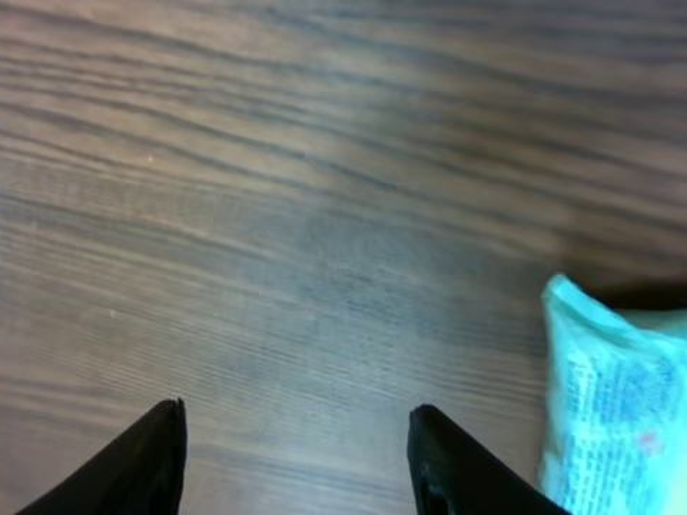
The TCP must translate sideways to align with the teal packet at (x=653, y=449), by 4 in to the right.
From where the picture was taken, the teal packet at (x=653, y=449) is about 5 in away.
